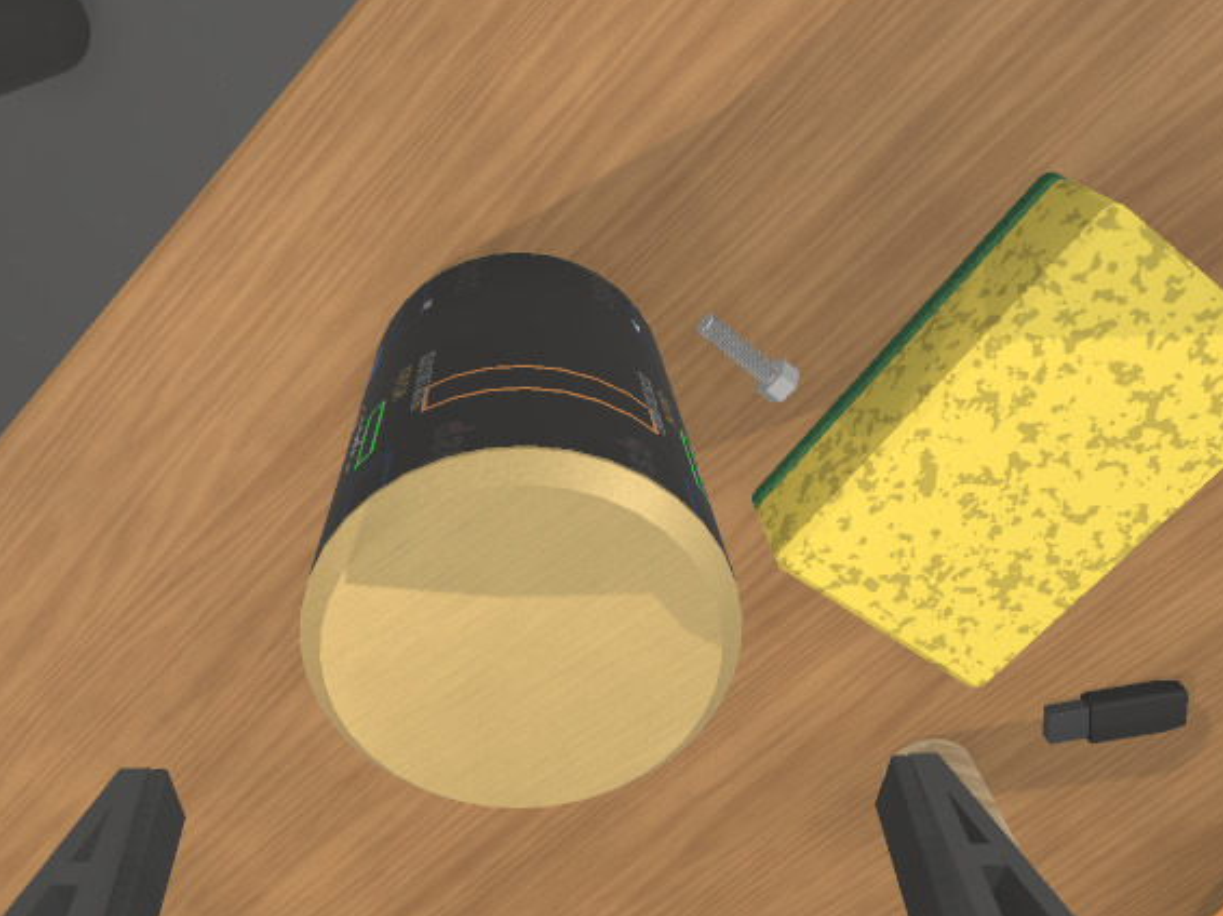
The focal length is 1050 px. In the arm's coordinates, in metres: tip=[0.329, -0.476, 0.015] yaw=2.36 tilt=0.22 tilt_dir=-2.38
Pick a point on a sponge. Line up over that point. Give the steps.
Sponge: pixel (1014, 435)
Spot straight below the gripper: (528, 615)
Error right in the image ≈ 0.115 m
Error up in the image ≈ -0.009 m (measured parallel to the ground, though from here the point appears above the landing spot)
Image right, in the arm's axes = (cos(yaw), sin(yaw)) = (cos(2.36), sin(2.36)) = (-0.710, 0.704)
Image up, in the arm's axes = (-sin(yaw), cos(yaw)) = (-0.704, -0.710)
Move = error right * image right + error up * image up = 0.115 * (-0.710, 0.704) + (-0.009) * (-0.704, -0.710) = (-0.075, 0.087) m
Target = tip + move = (0.329, -0.476) + (-0.075, 0.087) = (0.254, -0.389) m
Distance to move = sqrt((-0.075)^2 + 0.087^2) = 0.115 m
Already lined up (within 0.02 m)? 0.115 >= 0.02, so no
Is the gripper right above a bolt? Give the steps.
Bolt: pixel (765, 370)
Spot straight below the gripper: (528, 615)
Error right in the image ≈ 0.062 m
Error up in the image ≈ -0.002 m
Image right, in the arm's axes = (cos(yaw), sin(yaw)) = (cos(2.36), sin(2.36)) = (-0.710, 0.704)
Image up, in the arm's axes = (-sin(yaw), cos(yaw)) = (-0.704, -0.710)
Move = error right * image right + error up * image up = 0.062 * (-0.710, 0.704) + (-0.002) * (-0.704, -0.710) = (-0.043, 0.045) m
Target = tip + move = (0.329, -0.476) + (-0.043, 0.045) = (0.286, -0.431) m
Distance to move = sqrt((-0.043)^2 + 0.045^2) = 0.062 m
Lined up (within 0.02 m)? 0.062 >= 0.02, so no
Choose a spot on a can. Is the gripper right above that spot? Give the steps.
Can: pixel (519, 547)
Spot straight below the gripper: (528, 615)
Error right in the image ≈ -0.001 m
Error up in the image ≈ 0.014 m
Image right, in the arm's axes = (cos(yaw), sin(yaw)) = (cos(2.36), sin(2.36)) = (-0.710, 0.704)
Image up, in the arm's axes = (-sin(yaw), cos(yaw)) = (-0.704, -0.710)
Move = error right * image right + error up * image up = -0.001 * (-0.710, 0.704) + 0.014 * (-0.704, -0.710) = (-0.009, -0.011) m
Target = tip + move = (0.329, -0.476) + (-0.009, -0.011) = (0.320, -0.487) m
Distance to move = sqrt((-0.009)^2 + (-0.011)^2) = 0.014 m
Lined up (within 0.02 m)? 0.014 < 0.02, so yes
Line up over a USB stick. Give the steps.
USB stick: pixel (1118, 714)
Spot straight below the gripper: (528, 615)
Error right in the image ≈ 0.178 m
Error up in the image ≈ -0.117 m
Image right, in the arm's axes = (cos(yaw), sin(yaw)) = (cos(2.36), sin(2.36)) = (-0.710, 0.704)
Image up, in the arm's axes = (-sin(yaw), cos(yaw)) = (-0.704, -0.710)
Move = error right * image right + error up * image up = 0.178 * (-0.710, 0.704) + (-0.117) * (-0.704, -0.710) = (-0.044, 0.208) m
Target = tip + move = (0.329, -0.476) + (-0.044, 0.208) = (0.285, -0.268) m
Distance to move = sqrt((-0.044)^2 + 0.208^2) = 0.213 m
Already lined up (within 0.02 m)? 0.213 >= 0.02, so no
